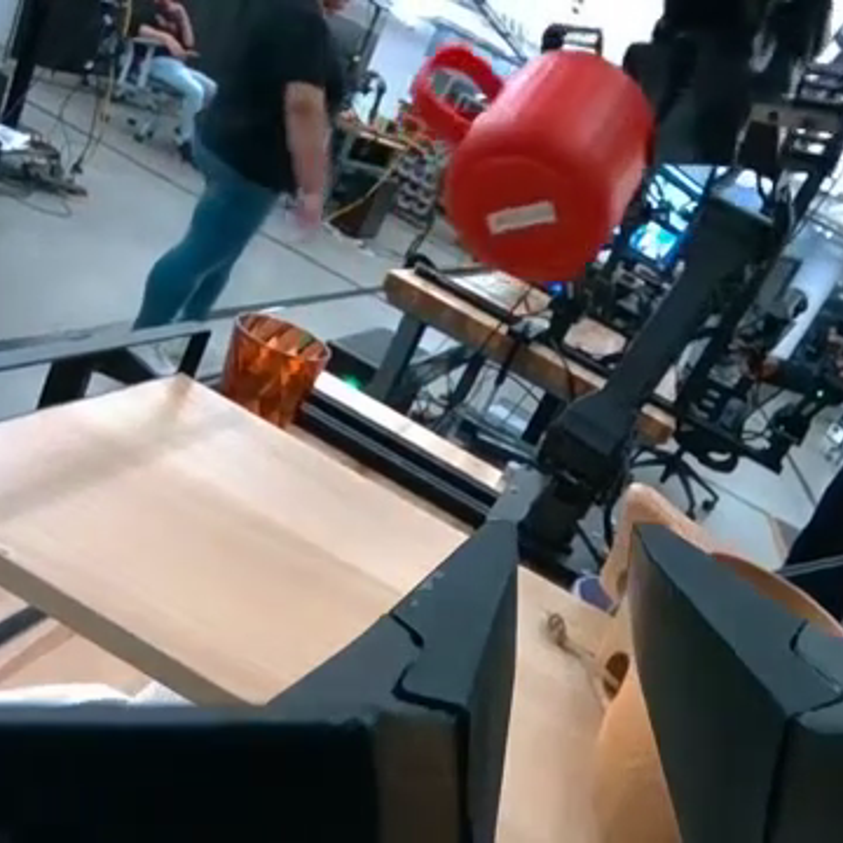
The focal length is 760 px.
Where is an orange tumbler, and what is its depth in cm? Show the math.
Location: (272, 361)
Endpoints: (229, 343), (309, 388)
Span in the image = √((309 − 229)² + (388 − 343)²) = 92 px
Physical span ≈ 8.2 cm
Distance = focal length × physical span ÷ span in the image = 760 × 8.2 ÷ 92 = 67.7 cm
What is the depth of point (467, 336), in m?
1.928
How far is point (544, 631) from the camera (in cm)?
38.2
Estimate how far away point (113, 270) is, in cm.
353.2
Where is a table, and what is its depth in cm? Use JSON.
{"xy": [230, 528], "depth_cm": 33.6}
